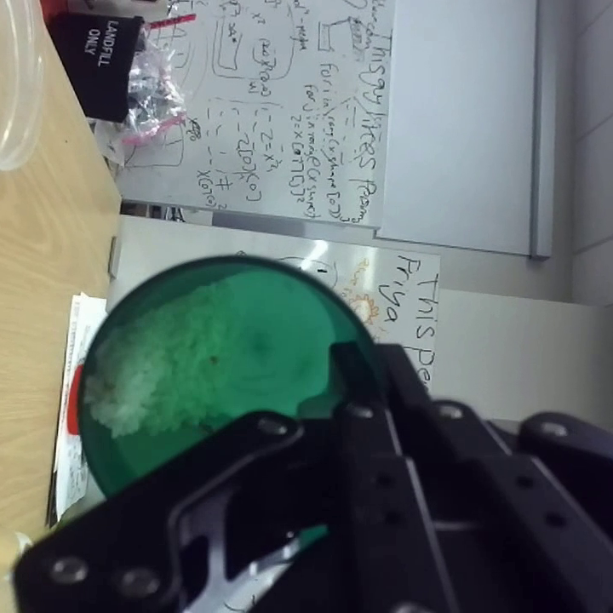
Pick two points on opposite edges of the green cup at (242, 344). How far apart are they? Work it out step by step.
True span ~ 7.5 cm
Edges: (79, 404), (347, 306)
Span in pixels = sqrt((347 - 79)**2 + (404 - 306)**2) = 285 px
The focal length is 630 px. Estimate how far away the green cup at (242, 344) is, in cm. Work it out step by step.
Depth = focal length * true span / span in pixels = 630 * 7.5 / 285 = 16.6 cm
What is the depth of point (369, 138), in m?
1.585
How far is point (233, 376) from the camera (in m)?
0.168
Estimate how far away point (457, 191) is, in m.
4.263
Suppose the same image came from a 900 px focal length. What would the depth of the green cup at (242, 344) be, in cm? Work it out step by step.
Depth = focal length * true span / span in pixels = 900 * 7.5 / 285 = 23.7 cm
